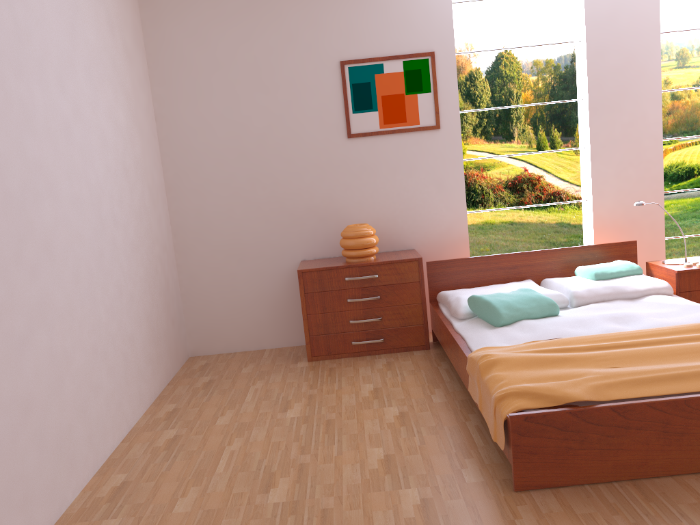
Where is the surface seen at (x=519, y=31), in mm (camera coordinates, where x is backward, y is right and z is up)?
(-6110, 1712, 2325)

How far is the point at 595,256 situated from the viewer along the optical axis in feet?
13.4

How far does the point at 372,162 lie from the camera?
166 inches

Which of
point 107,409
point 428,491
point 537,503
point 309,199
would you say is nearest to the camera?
point 537,503

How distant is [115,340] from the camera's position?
3.08m

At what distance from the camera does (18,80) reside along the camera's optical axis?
239 centimetres

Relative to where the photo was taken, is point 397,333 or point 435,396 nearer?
point 435,396

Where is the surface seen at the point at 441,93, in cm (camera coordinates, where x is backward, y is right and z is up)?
(-417, 63, 116)

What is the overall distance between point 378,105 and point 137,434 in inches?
101

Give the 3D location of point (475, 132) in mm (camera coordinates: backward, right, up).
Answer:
(-6262, 1296, 1345)

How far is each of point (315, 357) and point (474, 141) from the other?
3318 mm

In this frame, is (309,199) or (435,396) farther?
(309,199)

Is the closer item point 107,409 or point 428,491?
point 428,491

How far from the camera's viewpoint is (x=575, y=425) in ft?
7.17

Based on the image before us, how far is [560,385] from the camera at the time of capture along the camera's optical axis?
7.57ft

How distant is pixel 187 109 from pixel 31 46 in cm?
165

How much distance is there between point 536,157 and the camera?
20.6 feet

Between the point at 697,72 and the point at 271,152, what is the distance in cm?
439

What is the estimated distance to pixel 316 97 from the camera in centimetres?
415

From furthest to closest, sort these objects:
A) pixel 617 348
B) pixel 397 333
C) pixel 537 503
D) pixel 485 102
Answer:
pixel 485 102, pixel 397 333, pixel 617 348, pixel 537 503

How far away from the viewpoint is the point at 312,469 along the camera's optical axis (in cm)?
254

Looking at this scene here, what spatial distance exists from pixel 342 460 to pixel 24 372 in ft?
4.26

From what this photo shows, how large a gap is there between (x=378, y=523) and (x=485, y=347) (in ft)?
3.49
